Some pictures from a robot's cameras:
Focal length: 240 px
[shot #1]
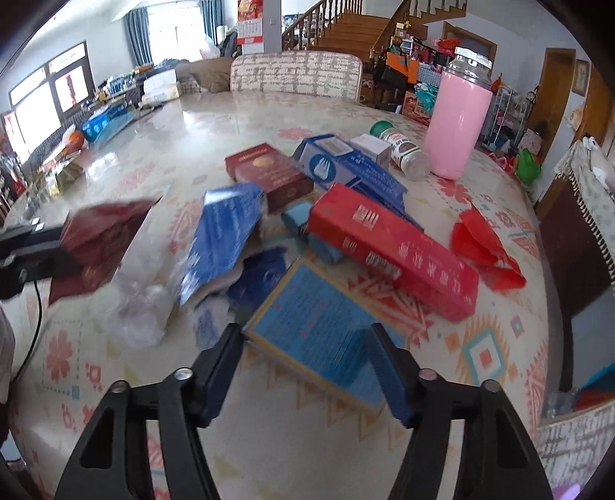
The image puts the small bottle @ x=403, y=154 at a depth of 23.8 cm.
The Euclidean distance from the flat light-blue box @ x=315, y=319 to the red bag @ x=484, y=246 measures 17.9 cm.
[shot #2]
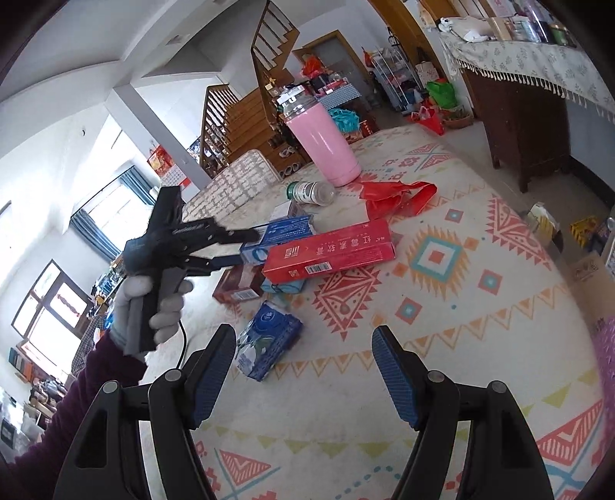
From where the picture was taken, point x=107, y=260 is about 411.0 cm away.
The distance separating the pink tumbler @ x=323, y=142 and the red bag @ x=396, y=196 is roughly 16.3 cm.
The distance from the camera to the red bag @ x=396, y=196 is 25.1 cm.
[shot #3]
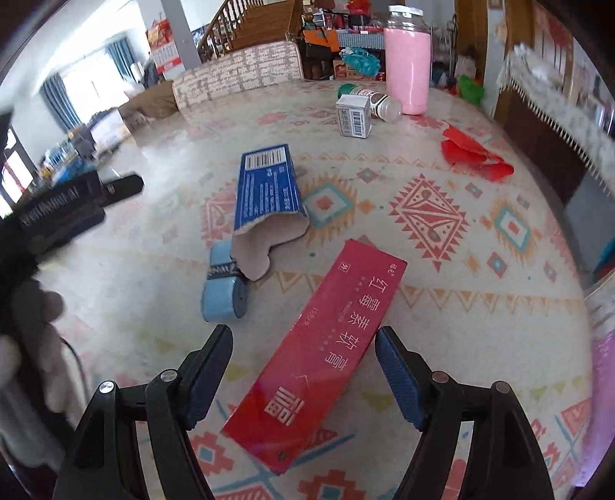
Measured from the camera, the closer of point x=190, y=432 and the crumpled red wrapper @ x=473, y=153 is point x=190, y=432.
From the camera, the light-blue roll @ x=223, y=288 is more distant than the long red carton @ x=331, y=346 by 4.0 cm.
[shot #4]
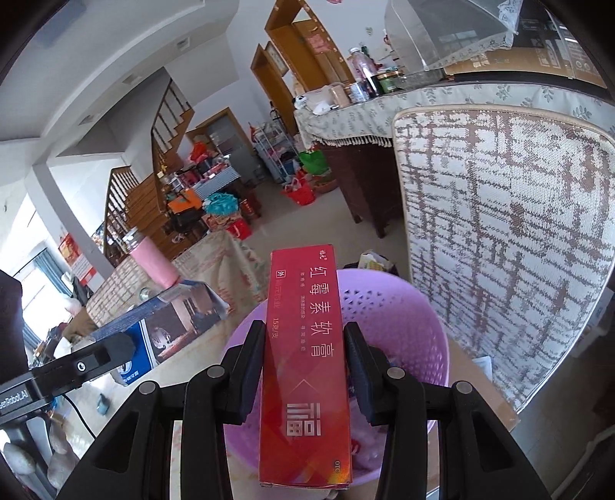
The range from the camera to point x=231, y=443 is 14.7 cm.
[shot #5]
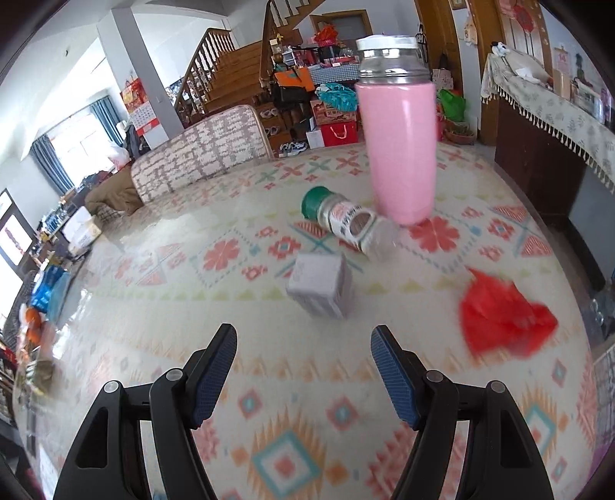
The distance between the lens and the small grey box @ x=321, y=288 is 15.1 cm.
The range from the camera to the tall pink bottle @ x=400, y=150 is 16.9 cm.
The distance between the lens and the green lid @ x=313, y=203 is 23.5 cm.
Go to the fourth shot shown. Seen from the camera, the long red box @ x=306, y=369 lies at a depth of 9.8 cm.
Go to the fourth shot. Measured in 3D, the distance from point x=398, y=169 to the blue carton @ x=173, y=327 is 44.4 cm.
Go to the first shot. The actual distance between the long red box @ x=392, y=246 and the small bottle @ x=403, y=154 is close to 16.2 cm.
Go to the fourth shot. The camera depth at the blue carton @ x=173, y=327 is 13.4 cm.
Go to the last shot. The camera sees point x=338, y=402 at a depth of 14.3 cm.
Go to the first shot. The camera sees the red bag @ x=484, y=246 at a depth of 17.3 cm.
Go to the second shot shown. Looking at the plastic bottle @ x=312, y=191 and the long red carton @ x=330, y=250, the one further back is the plastic bottle.
